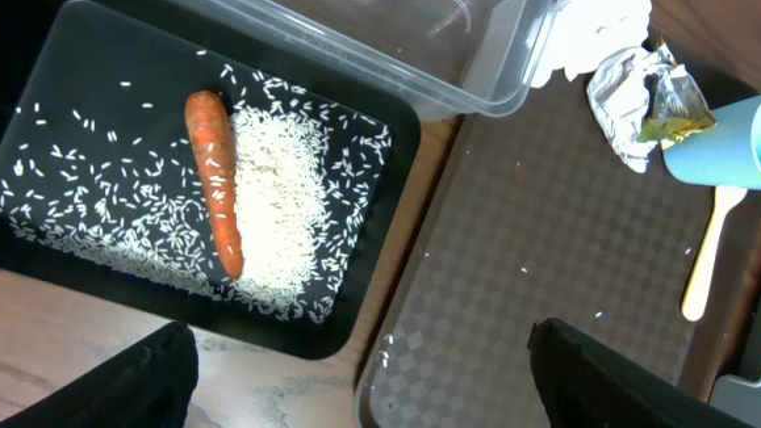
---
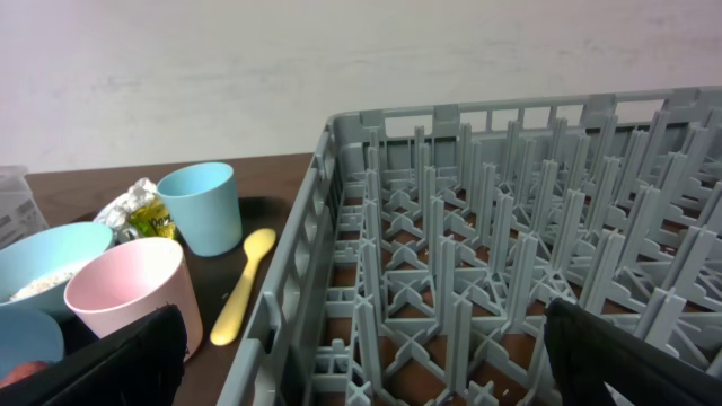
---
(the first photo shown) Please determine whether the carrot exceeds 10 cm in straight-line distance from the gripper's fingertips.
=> Yep.
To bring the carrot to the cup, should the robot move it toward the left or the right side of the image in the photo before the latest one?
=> right
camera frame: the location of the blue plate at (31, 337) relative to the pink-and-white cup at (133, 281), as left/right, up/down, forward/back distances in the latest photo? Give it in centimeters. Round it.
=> 7 to the left, then 4 down, then 1 back
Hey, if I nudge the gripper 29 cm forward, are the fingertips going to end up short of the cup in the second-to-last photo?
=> Nope.
